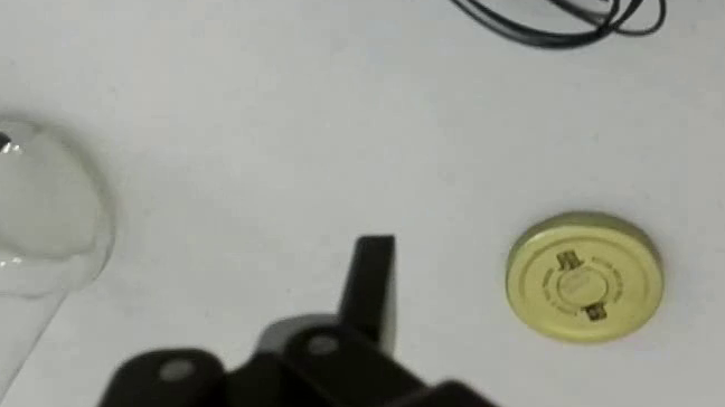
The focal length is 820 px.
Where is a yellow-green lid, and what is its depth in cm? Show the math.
Location: (584, 278)
Edge pixels: (505, 277), (665, 277)
Span in the image = 665 - 505 = 160 px
True span ≈ 6.8 cm
Depth = focal length × true span / span in the image = 820 × 6.8 / 160 = 34.9 cm
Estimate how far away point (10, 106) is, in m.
0.341
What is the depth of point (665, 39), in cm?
30.0
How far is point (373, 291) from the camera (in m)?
0.133
